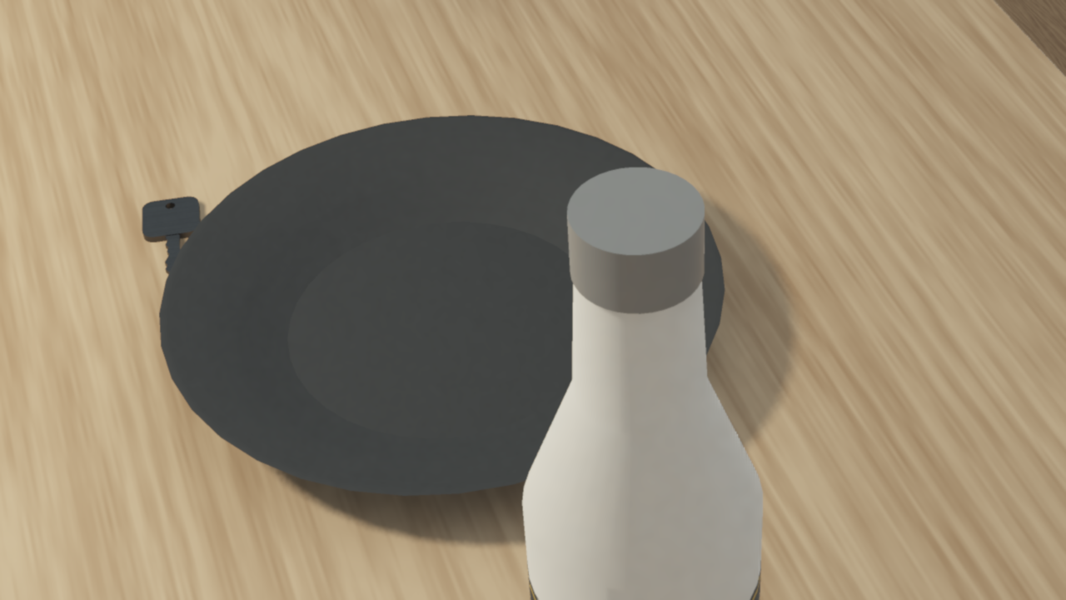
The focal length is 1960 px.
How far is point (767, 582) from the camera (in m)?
0.64
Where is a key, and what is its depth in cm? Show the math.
Pixel: (170, 223)
Opposite edges: (144, 238), (191, 233)
Span in the image = √((191 - 144)² + (238 - 233)²) = 47 px
Actual span ≈ 1.9 cm
Distance from the camera = focal length × actual span / span in the image = 1960 × 1.9 / 47 = 79.2 cm
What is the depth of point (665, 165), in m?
0.81
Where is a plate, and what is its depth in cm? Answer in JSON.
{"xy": [393, 303], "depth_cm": 74.9}
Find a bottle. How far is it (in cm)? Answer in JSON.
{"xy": [640, 417], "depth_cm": 44.9}
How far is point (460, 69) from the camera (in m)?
0.87
